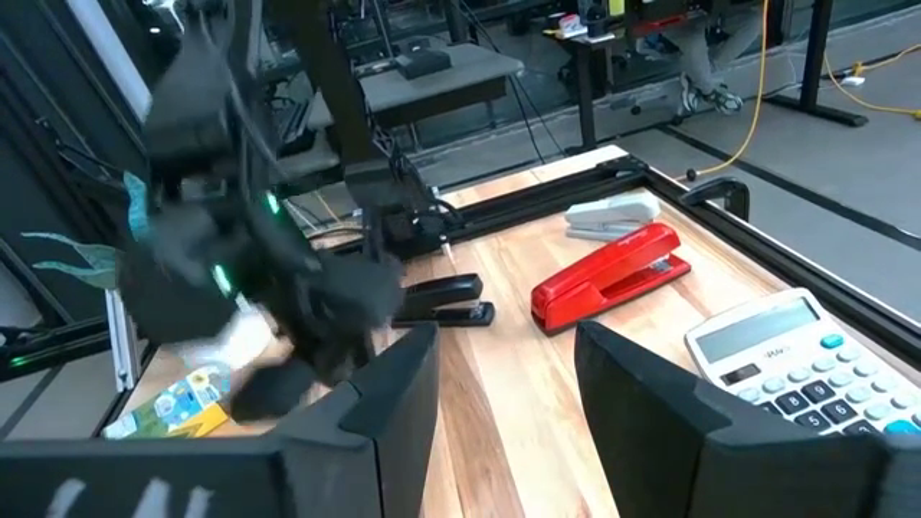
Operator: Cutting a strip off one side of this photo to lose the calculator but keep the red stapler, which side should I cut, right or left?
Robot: right
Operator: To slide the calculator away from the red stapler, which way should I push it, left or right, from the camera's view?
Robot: right
